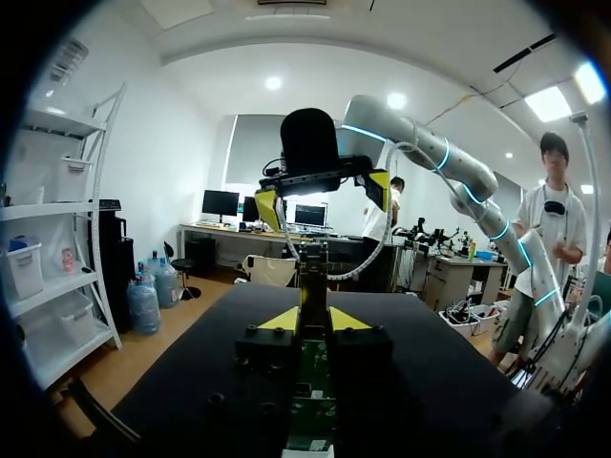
Input: Can you tell how much farther the camera is from the spot at (421, 240) than from the spot at (264, 204)?
Output: 1.84 meters
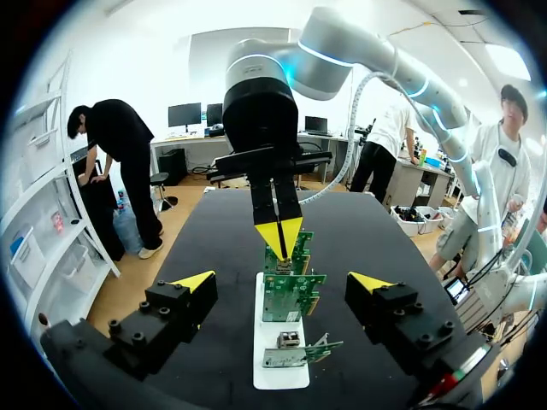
Input: Can you tell how much farther the camera is from the spot at (304, 185) than from the spot at (191, 289)?
Output: 2.59 meters
